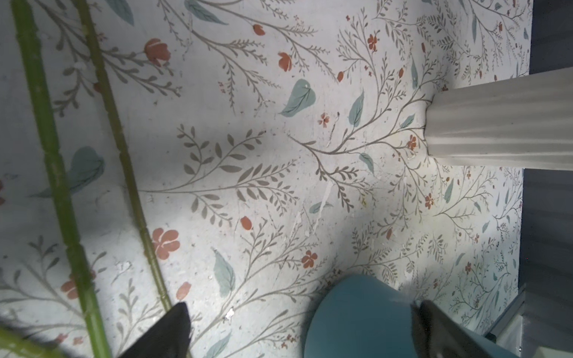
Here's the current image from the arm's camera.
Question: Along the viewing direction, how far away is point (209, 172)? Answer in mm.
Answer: That's 151 millimeters.

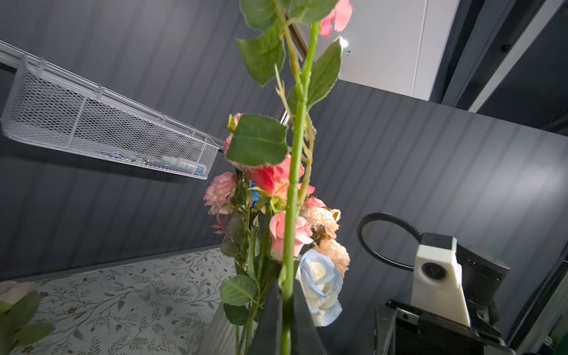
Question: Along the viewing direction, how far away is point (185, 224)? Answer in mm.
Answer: That's 820 millimeters.

